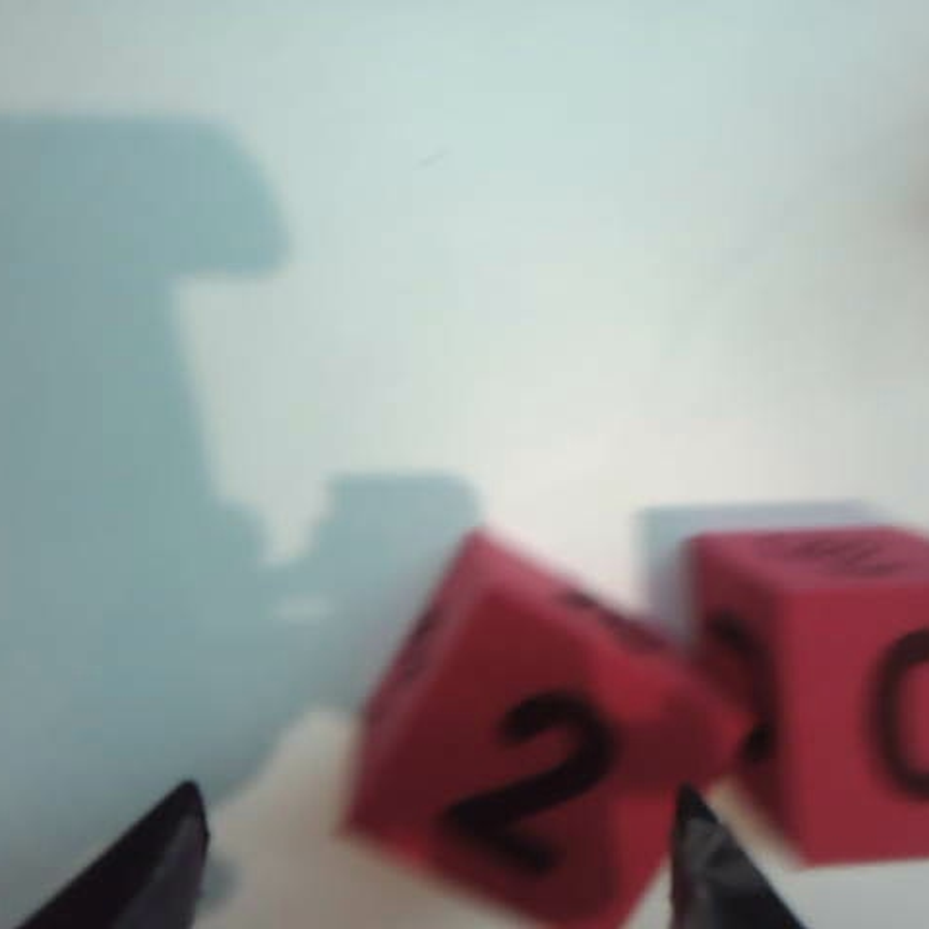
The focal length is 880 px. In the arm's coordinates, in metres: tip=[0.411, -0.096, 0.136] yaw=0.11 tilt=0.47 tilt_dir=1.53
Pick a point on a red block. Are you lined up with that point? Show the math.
Red block: pixel (889, 653)
Spot straight below the gripper: (441, 689)
Gap right in the picture: about 0.075 m
Gap up in the picture: about 0.007 m
Picture right, in the arm's axes = (cos(yaw), sin(yaw)) = (cos(0.11), sin(0.11)) = (0.994, 0.110)
Picture up, in the arm's axes = (-sin(yaw), cos(yaw)) = (-0.110, 0.994)
Move = gap right * picture right + gap up * picture up = 0.075 * (0.994, 0.110) + 0.007 * (-0.110, 0.994) = (0.074, 0.015) m
New position = tip + move = (0.411, -0.096) + (0.074, 0.015) = (0.485, -0.081) m
Distance to move = sqrt(0.074^2 + 0.015^2) = 0.076 m
Lined up (within 0.02 m)? 0.076 >= 0.02, so no
